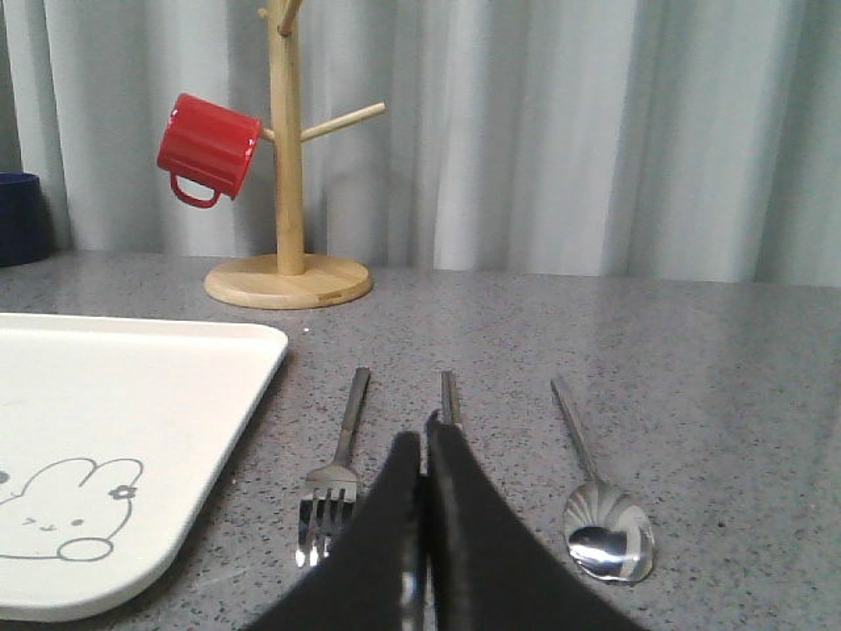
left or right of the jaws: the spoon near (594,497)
right
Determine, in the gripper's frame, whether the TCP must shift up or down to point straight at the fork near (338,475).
down
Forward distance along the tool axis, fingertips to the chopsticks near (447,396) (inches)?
9.9 inches
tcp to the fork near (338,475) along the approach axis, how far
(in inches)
5.8 inches
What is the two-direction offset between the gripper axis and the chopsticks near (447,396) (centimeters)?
right: 1.4 centimeters, down: 12.2 centimeters
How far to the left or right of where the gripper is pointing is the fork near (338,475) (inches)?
left: 1.5 inches
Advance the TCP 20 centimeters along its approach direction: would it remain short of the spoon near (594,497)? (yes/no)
no
